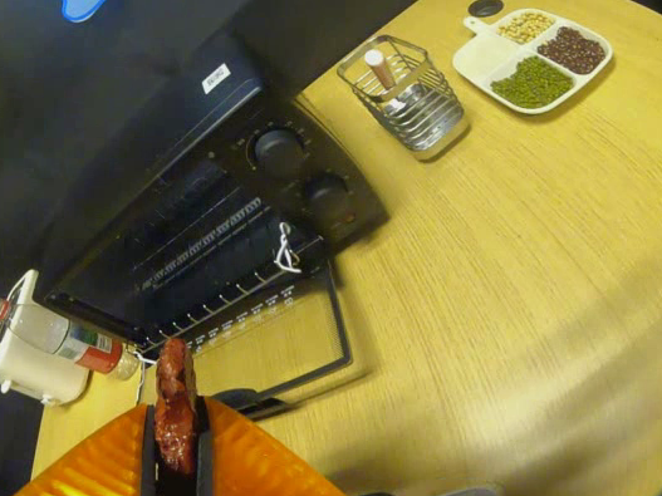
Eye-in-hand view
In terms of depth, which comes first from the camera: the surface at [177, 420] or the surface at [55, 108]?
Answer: the surface at [177, 420]
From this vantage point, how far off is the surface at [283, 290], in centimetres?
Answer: 37.5 cm
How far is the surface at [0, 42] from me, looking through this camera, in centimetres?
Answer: 36.8 cm
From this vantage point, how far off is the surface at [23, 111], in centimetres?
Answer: 45.9 cm
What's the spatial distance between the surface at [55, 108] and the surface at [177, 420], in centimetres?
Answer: 61.1 cm
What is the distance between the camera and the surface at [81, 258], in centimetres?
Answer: 31.4 cm
